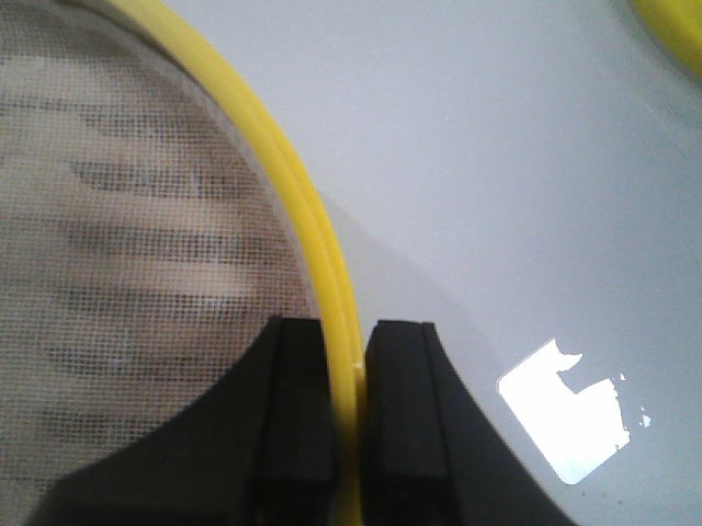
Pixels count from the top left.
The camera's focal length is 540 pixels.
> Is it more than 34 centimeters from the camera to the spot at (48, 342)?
no
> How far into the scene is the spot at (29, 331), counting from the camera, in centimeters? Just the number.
16.8
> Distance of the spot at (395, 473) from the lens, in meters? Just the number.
0.072
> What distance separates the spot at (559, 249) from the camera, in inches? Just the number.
9.2
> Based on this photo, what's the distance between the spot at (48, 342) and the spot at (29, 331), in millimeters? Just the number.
7
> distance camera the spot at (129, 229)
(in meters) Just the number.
0.172
